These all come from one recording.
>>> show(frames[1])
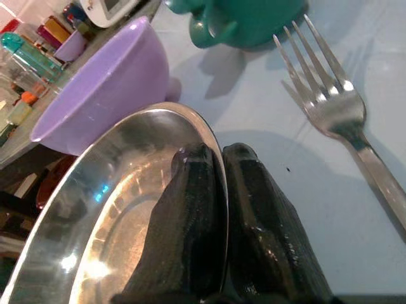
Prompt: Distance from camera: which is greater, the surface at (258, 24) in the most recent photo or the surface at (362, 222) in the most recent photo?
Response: The surface at (258, 24) in the most recent photo

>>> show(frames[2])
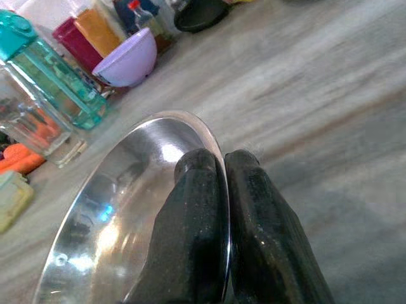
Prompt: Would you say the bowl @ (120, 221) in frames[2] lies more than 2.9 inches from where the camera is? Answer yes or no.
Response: Yes

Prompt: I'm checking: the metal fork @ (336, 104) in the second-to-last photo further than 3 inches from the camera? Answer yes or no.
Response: Yes

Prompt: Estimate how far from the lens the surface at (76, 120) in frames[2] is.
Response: About 15.7 inches

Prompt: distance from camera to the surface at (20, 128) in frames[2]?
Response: About 14.0 inches

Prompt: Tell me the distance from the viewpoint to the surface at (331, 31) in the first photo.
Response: About 5.5 inches

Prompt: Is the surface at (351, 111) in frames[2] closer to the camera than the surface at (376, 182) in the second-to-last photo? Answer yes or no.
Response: No

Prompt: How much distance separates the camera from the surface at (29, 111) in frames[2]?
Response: About 13.9 inches

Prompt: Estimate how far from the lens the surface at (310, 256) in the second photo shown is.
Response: About 2.4 inches

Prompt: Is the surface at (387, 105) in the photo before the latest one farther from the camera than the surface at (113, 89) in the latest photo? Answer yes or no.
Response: No

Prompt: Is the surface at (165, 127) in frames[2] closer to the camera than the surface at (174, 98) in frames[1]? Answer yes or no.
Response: Yes

